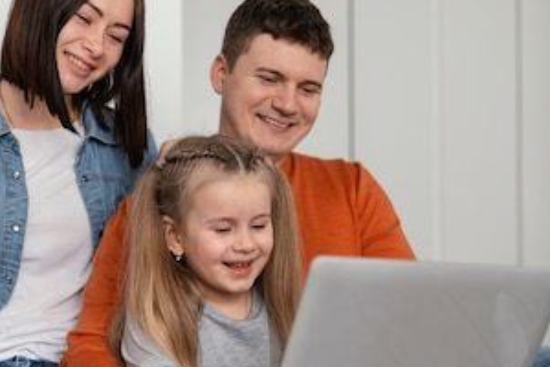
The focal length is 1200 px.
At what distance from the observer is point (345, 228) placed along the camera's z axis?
2186 millimetres

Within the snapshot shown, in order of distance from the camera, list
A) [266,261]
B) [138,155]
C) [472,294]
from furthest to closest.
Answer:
[138,155] > [266,261] > [472,294]

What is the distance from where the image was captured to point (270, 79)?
2.16 meters

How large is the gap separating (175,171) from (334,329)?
1.88 feet

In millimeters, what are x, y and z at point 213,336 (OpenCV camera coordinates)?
(-94, 233, 1820)

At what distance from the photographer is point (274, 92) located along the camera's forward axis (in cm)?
215

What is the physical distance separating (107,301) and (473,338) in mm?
666

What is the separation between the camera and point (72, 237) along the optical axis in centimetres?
211

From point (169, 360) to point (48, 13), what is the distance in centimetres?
66

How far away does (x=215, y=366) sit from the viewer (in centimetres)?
180

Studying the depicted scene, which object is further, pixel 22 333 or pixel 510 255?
pixel 510 255

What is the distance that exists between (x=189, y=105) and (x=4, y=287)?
7.10ft

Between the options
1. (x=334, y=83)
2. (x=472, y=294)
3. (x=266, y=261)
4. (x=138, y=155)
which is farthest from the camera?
(x=334, y=83)

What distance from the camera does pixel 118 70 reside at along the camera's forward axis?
2.20 metres

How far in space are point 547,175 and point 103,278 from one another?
2.87 meters

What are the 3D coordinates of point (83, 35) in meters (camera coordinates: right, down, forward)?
(-0.33, -0.25, 2.07)

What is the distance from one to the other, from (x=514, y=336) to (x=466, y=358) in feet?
0.26

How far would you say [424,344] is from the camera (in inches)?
57.6

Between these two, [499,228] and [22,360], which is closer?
[22,360]

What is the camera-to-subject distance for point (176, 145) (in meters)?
1.93

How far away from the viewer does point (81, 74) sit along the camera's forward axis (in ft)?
6.89

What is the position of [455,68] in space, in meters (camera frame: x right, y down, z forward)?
(0.66, -0.42, 4.42)

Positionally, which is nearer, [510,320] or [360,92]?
[510,320]
